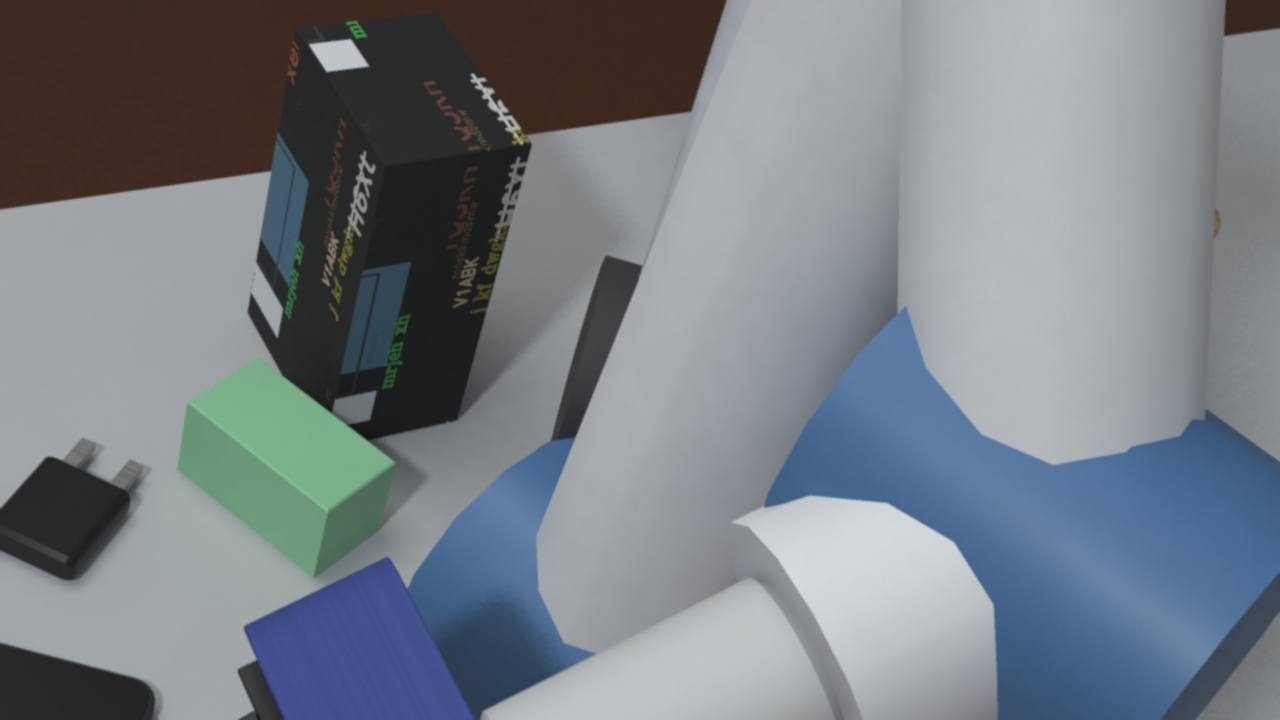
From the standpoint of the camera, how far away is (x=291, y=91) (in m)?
0.880

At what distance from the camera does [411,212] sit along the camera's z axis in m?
0.842

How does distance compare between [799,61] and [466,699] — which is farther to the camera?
[466,699]

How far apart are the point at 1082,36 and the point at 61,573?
0.508 meters

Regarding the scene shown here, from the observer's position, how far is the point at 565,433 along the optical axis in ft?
2.638

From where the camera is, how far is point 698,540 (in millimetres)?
615

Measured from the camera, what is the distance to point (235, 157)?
7.080 feet

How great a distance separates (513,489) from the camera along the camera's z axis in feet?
2.214

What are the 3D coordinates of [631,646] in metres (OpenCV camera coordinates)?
(-0.002, 0.069, 0.514)

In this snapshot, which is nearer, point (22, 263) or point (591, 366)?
point (591, 366)

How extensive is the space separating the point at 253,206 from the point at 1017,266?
1.972 feet

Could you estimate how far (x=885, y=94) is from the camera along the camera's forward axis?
0.522 metres

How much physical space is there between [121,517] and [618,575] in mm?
307

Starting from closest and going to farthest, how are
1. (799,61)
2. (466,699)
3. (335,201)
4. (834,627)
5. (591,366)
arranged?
(834,627)
(799,61)
(466,699)
(591,366)
(335,201)

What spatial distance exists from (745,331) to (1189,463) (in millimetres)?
127

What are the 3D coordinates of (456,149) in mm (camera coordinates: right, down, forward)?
(-71, -82, 833)

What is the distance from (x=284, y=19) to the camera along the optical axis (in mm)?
2344
